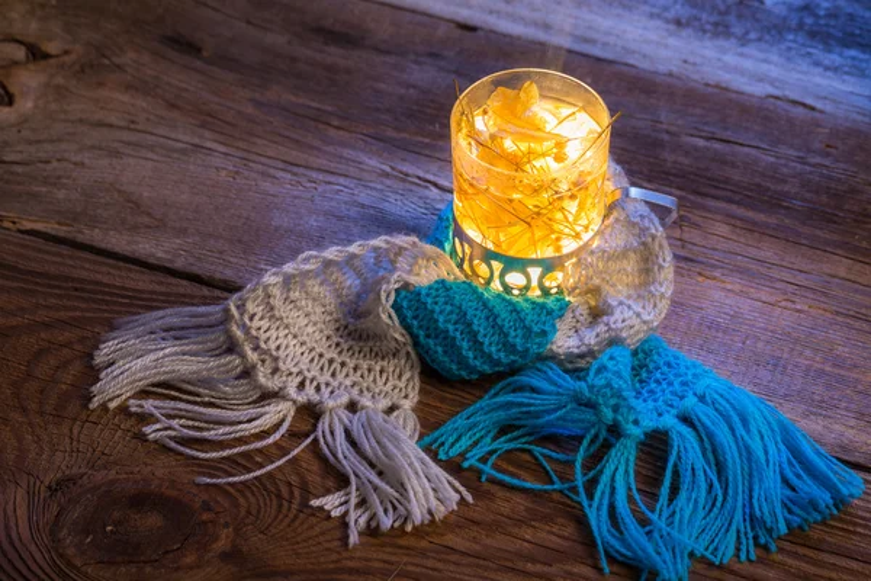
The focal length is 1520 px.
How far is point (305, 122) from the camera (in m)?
0.843
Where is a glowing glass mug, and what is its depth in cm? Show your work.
Position in the image: (529, 179)
Opposite edges: (514, 295), (540, 71)
Size in pixels = sqrt((540 - 514)^2 + (295 - 71)^2) = 226 px
Physical size ≈ 10.4 cm
Depth = focal length * physical size / size in pixels = 1520 * 10.4 / 226 = 69.9 cm
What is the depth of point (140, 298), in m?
0.743
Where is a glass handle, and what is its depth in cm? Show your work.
Position in the image: (655, 202)
Opposite edges: (622, 188), (677, 214)
Size in pixels = sqrt((677 - 622)^2 + (214 - 188)^2) = 61 px
Physical size ≈ 2.9 cm
Depth = focal length * physical size / size in pixels = 1520 * 2.9 / 61 = 72.3 cm
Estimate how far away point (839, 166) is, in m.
0.824
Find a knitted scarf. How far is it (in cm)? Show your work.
Position in the image: (481, 333)
Opposite edges: (109, 333), (858, 484)
Size in pixels = sqrt((858 - 109)^2 + (484 - 333)^2) = 764 px
Physical size ≈ 34.8 cm
Depth = focal length * physical size / size in pixels = 1520 * 34.8 / 764 = 69.2 cm
